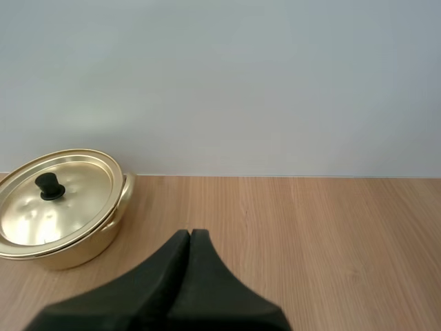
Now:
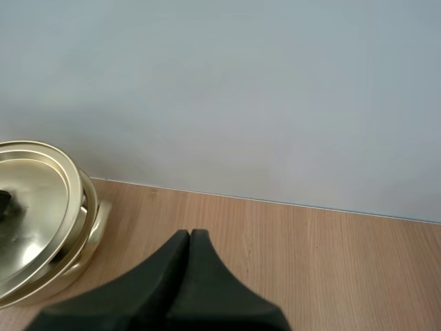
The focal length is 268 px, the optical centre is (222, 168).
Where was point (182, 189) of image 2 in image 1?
[185, 176]
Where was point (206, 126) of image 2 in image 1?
[202, 110]
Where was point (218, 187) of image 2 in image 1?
[214, 169]
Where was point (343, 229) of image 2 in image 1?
[320, 190]
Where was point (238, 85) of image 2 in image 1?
[223, 72]
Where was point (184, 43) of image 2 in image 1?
[183, 44]
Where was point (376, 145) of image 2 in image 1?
[328, 109]
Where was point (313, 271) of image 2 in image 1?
[300, 221]
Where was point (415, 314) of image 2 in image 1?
[384, 241]
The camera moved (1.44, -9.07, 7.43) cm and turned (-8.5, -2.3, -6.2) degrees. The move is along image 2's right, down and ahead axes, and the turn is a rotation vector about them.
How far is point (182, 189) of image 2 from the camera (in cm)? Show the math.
Same point in image 1: (185, 176)
Lens distortion: small
Corrected for the turn = (185, 176) rotated by (8.5, 2.3, 6.2) degrees = (197, 133)
Shift in y = 133 - 189 = -56 px
Pixels from centre = 133 - 168 = -35 px
Depth = (focal length * move down - pixels from centre * move ahead) / shift = (268 * (-9.07) - (-35) * 7.43) / (-56) = (-2430.76 - (-260.05)) / (-56) = -2170.71 / (-56) = 38.8 cm
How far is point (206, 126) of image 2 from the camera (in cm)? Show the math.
Same point in image 1: (202, 110)
Lens distortion: small
Corrected for the turn = (202, 110) rotated by (8.5, 2.3, 6.2) degrees = (221, 66)
Shift in y = 66 - 126 = -60 px
Pixels from centre = 66 - 168 = -102 px
Depth = (focal length * move down - pixels from centre * move ahead) / shift = (268 * (-9.07) - (-102) * 7.43) / (-60) = (-2430.76 - (-757.86)) / (-60) = -1672.9 / (-60) = 27.9 cm
